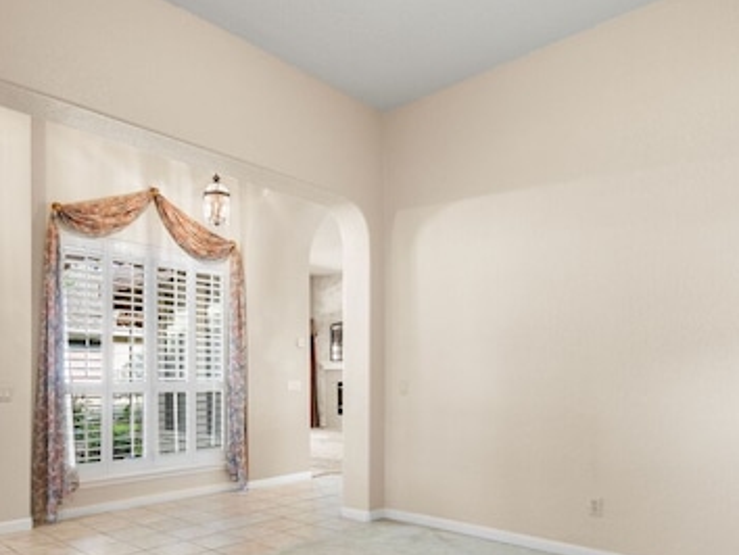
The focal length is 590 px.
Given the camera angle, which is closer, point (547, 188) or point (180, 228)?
point (547, 188)

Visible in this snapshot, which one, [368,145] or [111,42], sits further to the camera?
[368,145]

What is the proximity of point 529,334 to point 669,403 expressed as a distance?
3.19 ft

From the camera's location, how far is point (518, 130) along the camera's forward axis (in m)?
4.66

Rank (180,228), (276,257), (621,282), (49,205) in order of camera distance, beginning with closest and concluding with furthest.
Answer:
(621,282)
(49,205)
(180,228)
(276,257)

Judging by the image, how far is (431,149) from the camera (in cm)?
508

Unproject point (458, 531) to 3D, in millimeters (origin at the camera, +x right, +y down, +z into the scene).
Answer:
(672, 1966, 4455)

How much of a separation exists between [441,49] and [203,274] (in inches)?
129

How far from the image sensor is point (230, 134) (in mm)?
3865

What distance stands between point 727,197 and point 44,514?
5.36 metres

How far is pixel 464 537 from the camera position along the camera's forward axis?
4.35 m

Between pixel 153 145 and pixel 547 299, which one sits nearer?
pixel 153 145

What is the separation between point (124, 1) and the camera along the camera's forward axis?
11.0ft

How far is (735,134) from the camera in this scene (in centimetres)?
385

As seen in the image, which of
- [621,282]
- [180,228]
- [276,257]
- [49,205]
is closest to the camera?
[621,282]

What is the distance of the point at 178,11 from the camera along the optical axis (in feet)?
12.0

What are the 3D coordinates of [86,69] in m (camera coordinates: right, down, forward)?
(-1.48, -1.06, 3.10)

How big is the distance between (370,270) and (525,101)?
1674mm

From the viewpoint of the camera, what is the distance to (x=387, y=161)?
5.34m

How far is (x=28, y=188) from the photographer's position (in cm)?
472

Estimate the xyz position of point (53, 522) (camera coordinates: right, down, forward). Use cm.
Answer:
(-267, 206, 447)

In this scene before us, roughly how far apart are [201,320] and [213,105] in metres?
2.96

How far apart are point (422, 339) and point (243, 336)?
235 centimetres
